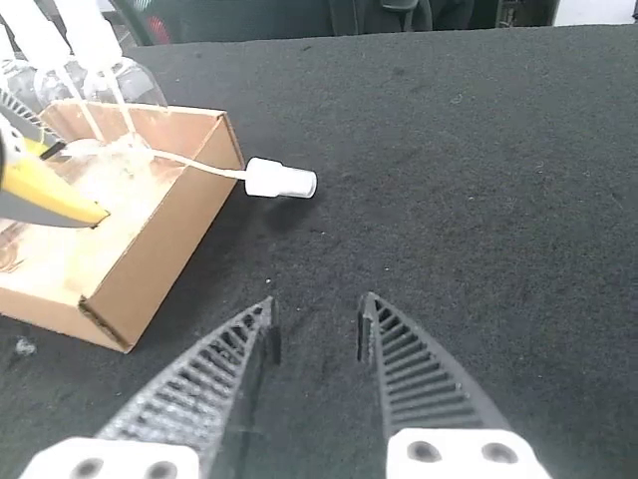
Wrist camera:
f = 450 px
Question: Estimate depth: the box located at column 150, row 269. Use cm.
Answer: 24.6 cm.

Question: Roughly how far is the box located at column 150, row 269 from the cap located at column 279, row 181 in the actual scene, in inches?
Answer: 3.6 in.

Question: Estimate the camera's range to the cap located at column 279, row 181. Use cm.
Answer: 27.5 cm.

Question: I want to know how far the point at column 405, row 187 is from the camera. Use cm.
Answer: 27.2 cm.

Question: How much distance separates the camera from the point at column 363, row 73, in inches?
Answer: 13.8 in.

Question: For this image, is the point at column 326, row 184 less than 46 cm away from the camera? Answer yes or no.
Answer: Yes.

